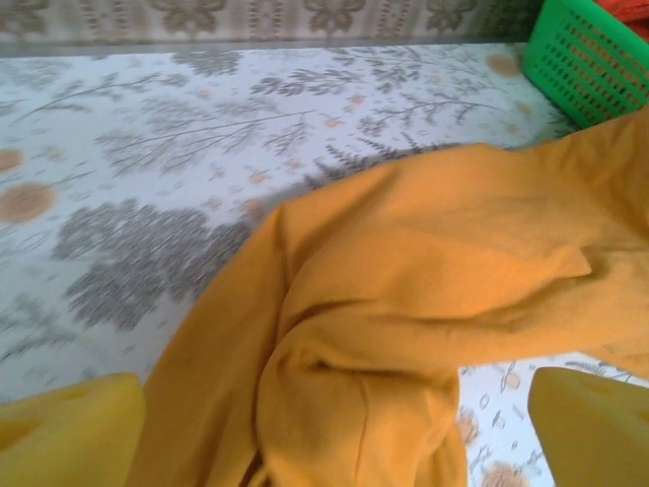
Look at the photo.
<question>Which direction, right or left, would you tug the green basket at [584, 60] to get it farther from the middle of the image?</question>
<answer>Right.</answer>
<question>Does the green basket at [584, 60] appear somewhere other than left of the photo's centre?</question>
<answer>Yes.</answer>
